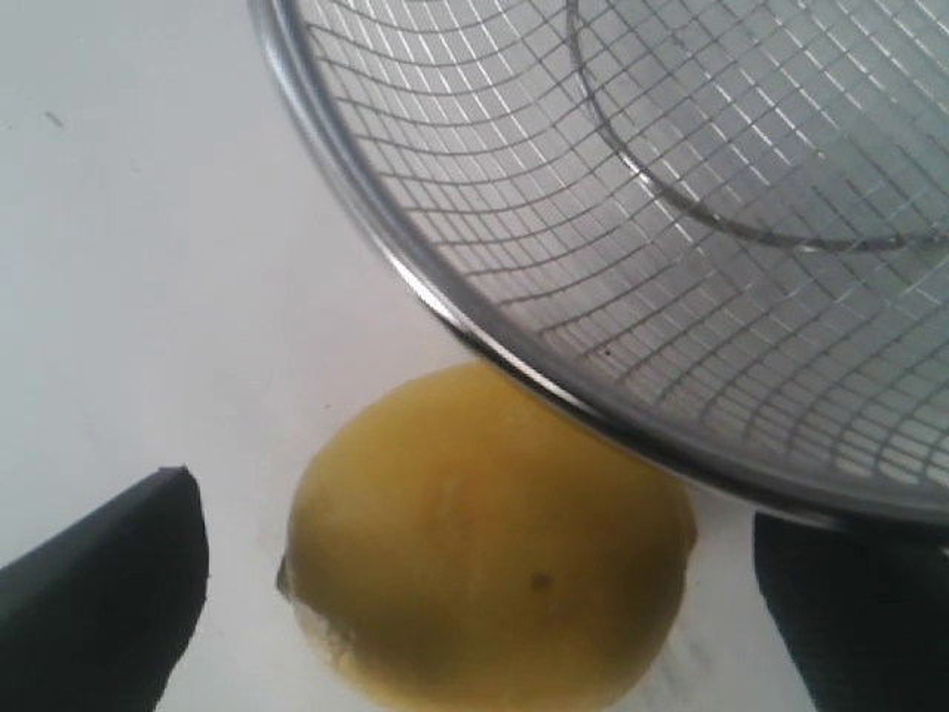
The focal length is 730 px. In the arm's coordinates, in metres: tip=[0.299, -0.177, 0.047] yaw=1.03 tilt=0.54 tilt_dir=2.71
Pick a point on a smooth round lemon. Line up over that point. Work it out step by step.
Smooth round lemon: pixel (485, 559)
Where the gripper would land: (482, 517)
Error right in the image ~ 0.002 m
Error up in the image ~ -0.005 m
Image right, in the arm's axes = (cos(yaw), sin(yaw)) = (cos(1.03), sin(1.03)) = (0.515, 0.857)
Image up, in the arm's axes = (-sin(yaw), cos(yaw)) = (-0.857, 0.515)
Move = error right * image right + error up * image up = 0.002 * (0.515, 0.857) + (-0.005) * (-0.857, 0.515) = (0.005, -0.001) m
Goal = tip + move = (0.299, -0.177) + (0.005, -0.001) = (0.304, -0.178) m
Distance to move = sqrt(0.005**2 + (-0.001)**2) = 0.005 m
Lined up before moving (within 0.02 m)? 0.005 < 0.02, so yes
